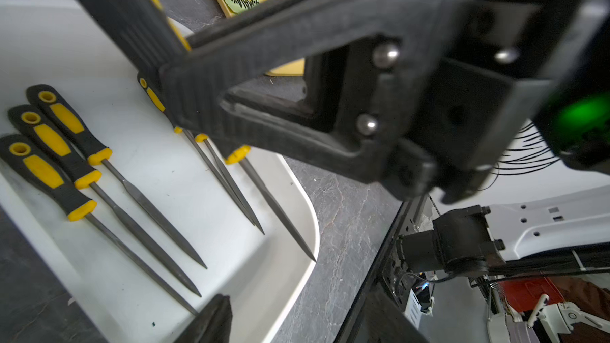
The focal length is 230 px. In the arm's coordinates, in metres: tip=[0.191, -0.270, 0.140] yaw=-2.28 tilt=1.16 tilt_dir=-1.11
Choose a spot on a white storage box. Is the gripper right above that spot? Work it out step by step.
White storage box: at (306, 214)
Going straight down, the gripper lands at: (190, 310)
Gap right in the picture ≈ 0.073 m
Gap up in the picture ≈ 0.077 m
Picture right, in the arm's axes = (cos(yaw), sin(yaw)) = (cos(-2.28), sin(-2.28)) = (-0.651, -0.759)
Picture up, in the arm's axes = (-sin(yaw), cos(yaw)) = (0.759, -0.651)
Move = gap right × picture right + gap up × picture up = 0.073 × (-0.651, -0.759) + 0.077 × (0.759, -0.651) = (0.011, -0.106) m
Goal = tip + move = (0.191, -0.270) + (0.011, -0.106) = (0.202, -0.376) m
Distance to move = √(0.011² + (-0.106)²) = 0.107 m
Lined up (within 0.02 m)? 0.107 ≥ 0.02, so no
